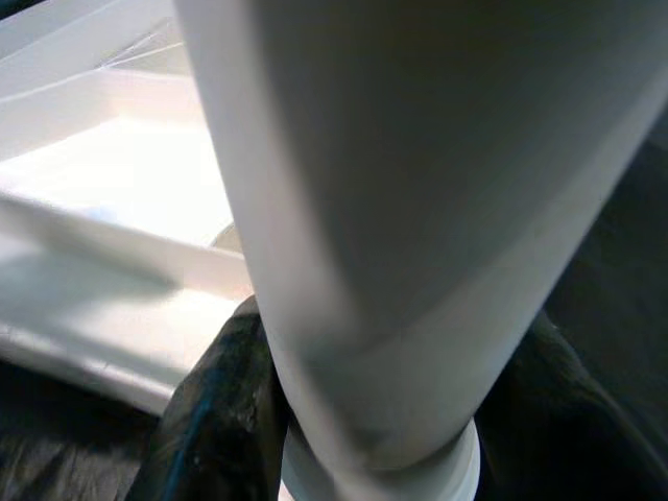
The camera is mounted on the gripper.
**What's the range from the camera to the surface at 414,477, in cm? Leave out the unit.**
6.6

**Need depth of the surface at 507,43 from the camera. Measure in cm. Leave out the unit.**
3.4

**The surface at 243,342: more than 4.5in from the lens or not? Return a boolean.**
False

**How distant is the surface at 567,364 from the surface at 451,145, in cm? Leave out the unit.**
4.1

